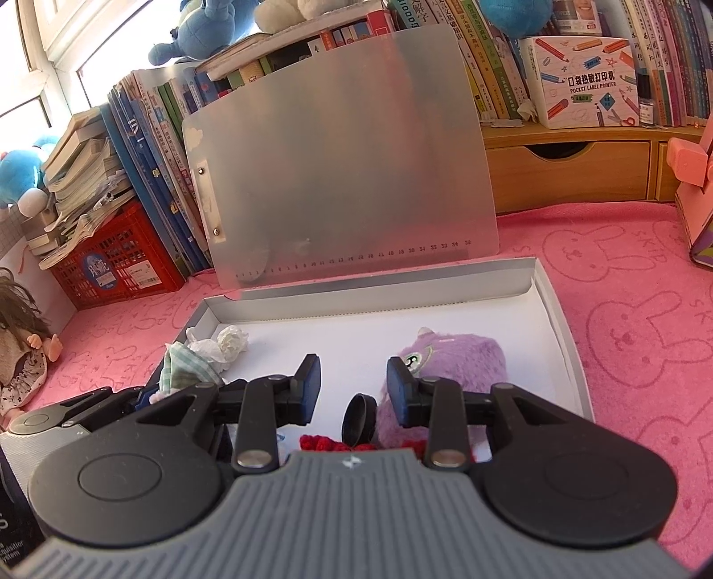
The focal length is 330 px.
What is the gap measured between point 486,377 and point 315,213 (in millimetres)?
233

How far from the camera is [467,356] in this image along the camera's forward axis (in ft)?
0.53

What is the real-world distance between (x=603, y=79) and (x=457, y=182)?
7.74 inches

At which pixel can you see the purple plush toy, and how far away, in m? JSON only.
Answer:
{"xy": [459, 361], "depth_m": 0.161}

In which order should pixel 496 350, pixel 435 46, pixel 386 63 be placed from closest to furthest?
pixel 496 350 < pixel 435 46 < pixel 386 63

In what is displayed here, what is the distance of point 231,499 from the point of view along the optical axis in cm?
4.4

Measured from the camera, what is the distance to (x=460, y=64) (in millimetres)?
227

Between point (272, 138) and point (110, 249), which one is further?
point (110, 249)

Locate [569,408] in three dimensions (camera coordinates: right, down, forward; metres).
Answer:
(0.109, 0.063, 0.133)

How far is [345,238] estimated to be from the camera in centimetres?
32.6

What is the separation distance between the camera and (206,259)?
419mm

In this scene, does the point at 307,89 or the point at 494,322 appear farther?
the point at 307,89

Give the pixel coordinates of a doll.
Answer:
[22,356]

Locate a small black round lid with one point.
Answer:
[357,419]

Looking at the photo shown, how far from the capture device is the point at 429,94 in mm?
248

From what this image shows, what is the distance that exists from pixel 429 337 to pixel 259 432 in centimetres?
13.9

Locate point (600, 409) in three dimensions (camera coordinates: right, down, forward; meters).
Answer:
(0.142, 0.073, 0.141)

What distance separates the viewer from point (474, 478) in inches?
2.01

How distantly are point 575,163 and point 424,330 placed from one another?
23.5 cm

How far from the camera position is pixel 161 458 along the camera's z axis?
0.166 feet
